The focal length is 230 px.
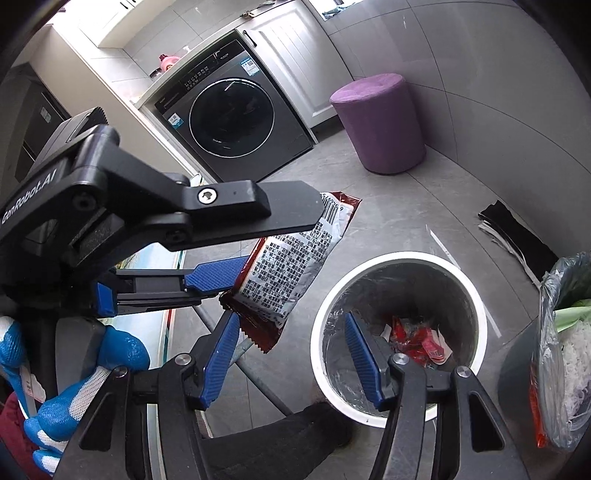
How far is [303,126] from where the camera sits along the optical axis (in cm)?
117.0

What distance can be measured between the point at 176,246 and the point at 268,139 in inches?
51.08

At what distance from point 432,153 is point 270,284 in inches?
37.94

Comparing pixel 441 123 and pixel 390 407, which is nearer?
pixel 390 407

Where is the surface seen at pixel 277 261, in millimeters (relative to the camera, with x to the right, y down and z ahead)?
(-8, 2, 124)

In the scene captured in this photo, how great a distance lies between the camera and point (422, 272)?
0.31 meters

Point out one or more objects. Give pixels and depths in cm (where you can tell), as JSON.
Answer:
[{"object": "purple stool", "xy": [380, 126], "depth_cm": 64.0}, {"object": "plastic bag", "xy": [564, 281]}, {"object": "washing machine", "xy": [236, 117], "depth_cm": 104.8}, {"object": "white bin", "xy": [399, 256], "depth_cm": 31.7}]

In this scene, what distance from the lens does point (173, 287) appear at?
12.6 centimetres

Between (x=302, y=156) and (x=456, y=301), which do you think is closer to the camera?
(x=456, y=301)

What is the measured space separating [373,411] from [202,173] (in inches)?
55.78

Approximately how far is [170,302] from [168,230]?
8.9 cm

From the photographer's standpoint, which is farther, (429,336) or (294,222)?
(429,336)

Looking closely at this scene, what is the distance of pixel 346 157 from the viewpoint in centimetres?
103.4

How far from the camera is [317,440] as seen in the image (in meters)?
0.26

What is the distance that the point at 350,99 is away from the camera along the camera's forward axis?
60.6 cm

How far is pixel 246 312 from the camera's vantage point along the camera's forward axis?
12.8 centimetres

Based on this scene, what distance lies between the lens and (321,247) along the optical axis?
0.13 meters

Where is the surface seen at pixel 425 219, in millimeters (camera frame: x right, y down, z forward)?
(416, -116, 616)
